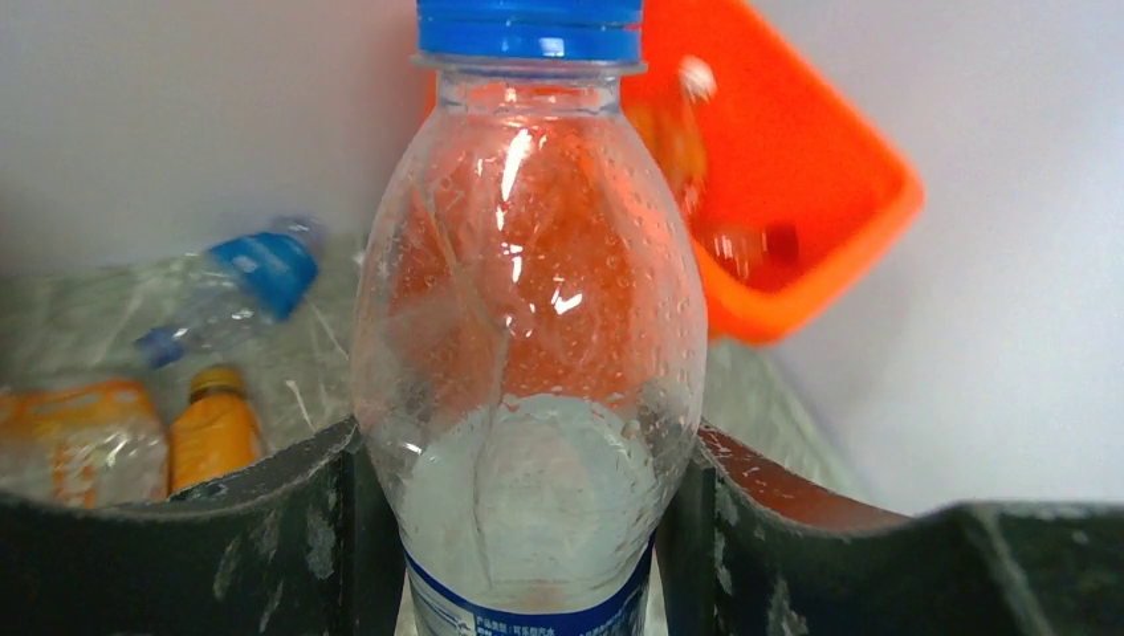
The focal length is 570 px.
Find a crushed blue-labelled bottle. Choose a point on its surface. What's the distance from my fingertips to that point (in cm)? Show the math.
Where the fingertips would meet: pixel (537, 389), depth ~ 14.9 cm
Crushed blue-labelled bottle: pixel (255, 272), depth ~ 53.4 cm
Ahead = object depth - fingertip depth = 53.4 - 14.9 = 38.5 cm
Right of the fingertips ~ -28.0 cm
Down from the fingertips ~ -6.4 cm
Total distance = sqrt(ahead**2 + right**2 + down**2) = sqrt(38.5**2 + (-28.0)**2 + (-6.4)**2) = 48.0 cm
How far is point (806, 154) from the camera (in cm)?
47.7
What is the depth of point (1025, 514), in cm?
3.4
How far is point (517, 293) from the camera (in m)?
0.08
